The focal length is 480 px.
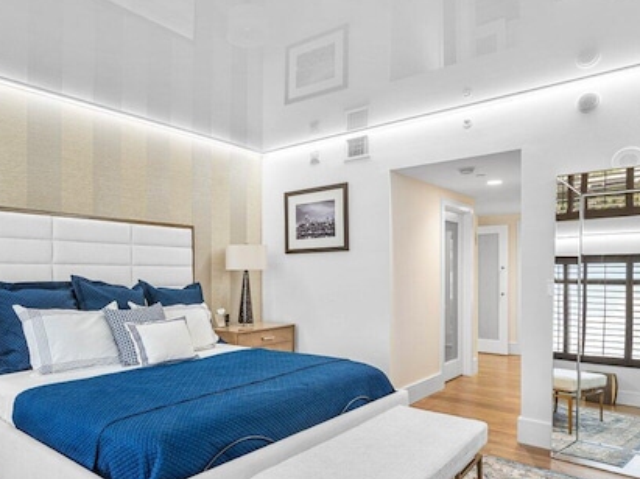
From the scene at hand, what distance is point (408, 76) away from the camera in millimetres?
3401

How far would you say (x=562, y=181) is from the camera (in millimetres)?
3632

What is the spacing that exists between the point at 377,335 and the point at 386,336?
94mm

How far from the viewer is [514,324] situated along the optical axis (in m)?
7.31

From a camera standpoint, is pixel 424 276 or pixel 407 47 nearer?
pixel 407 47

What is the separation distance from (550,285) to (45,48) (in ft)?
12.1

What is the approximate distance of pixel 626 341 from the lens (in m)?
3.44

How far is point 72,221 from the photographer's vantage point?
3399 millimetres

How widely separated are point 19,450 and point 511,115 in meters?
3.85

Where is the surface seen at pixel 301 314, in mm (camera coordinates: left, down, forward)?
(212, 788, 4906)

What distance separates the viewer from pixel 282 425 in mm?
2138

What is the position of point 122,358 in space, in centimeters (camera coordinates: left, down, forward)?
(123, 74, 276)

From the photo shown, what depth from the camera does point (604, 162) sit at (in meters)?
3.53

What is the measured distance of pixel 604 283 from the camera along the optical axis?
138 inches

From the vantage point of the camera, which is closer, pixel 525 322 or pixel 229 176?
pixel 525 322

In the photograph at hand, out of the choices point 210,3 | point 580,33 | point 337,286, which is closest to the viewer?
point 210,3

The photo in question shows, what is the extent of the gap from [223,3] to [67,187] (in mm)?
1960

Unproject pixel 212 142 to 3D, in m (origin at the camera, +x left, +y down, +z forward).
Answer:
(1.08, -0.96, 4.70)

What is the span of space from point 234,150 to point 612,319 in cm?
353

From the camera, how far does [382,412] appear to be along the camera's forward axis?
2.71m

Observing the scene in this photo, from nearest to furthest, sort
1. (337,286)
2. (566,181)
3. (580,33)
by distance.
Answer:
(580,33)
(566,181)
(337,286)

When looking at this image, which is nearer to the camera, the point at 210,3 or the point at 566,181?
the point at 210,3

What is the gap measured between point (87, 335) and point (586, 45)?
3.39 metres
